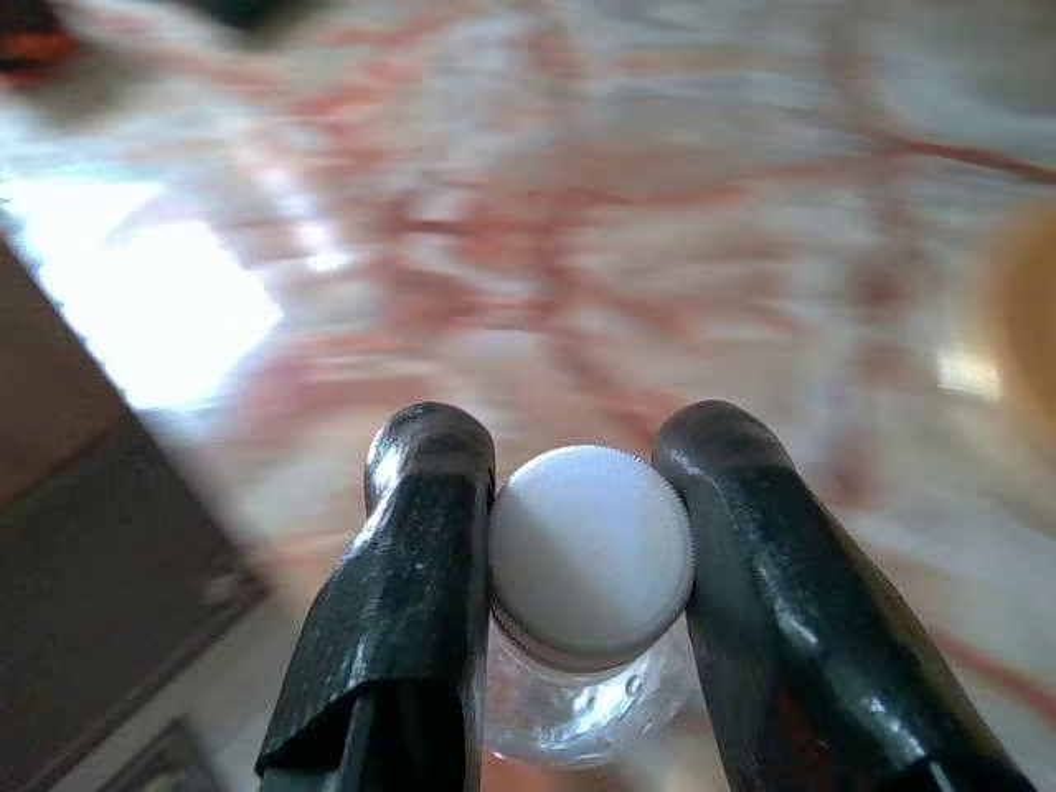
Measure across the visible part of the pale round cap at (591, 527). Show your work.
Physical size ≈ 2.8 cm
Edges: (591, 446), (591, 669)
Apparent size = 669 − 446 = 223 px
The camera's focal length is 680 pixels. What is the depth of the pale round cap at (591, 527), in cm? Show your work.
Depth = focal length × physical size / apparent size = 680 × 2.8 / 223 = 8.5 cm
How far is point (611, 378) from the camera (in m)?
0.274
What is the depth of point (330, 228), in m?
0.348
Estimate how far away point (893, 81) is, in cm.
34.8
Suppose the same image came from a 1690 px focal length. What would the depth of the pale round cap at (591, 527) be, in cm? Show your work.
Depth = focal length × physical size / apparent size = 1690 × 2.8 / 223 = 21.2 cm
